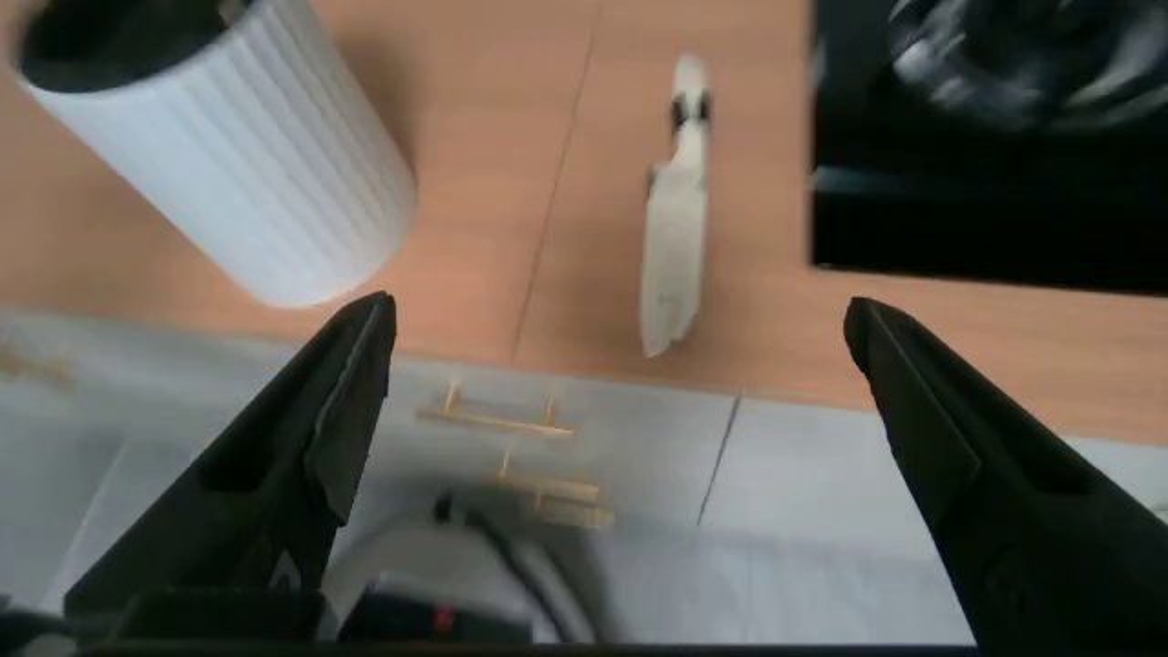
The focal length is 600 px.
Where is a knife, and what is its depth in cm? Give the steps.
Pixel: (676, 238)
Opposite edges: (647, 204), (707, 207)
Apparent size = sqrt((707 - 647)^2 + (207 - 204)^2) = 60 px
True size: about 4.5 cm
Distance from the camera = focal length * true size / apparent size = 600 * 4.5 / 60 = 45.0 cm
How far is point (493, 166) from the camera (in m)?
0.483
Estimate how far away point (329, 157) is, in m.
0.369
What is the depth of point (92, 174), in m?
0.538
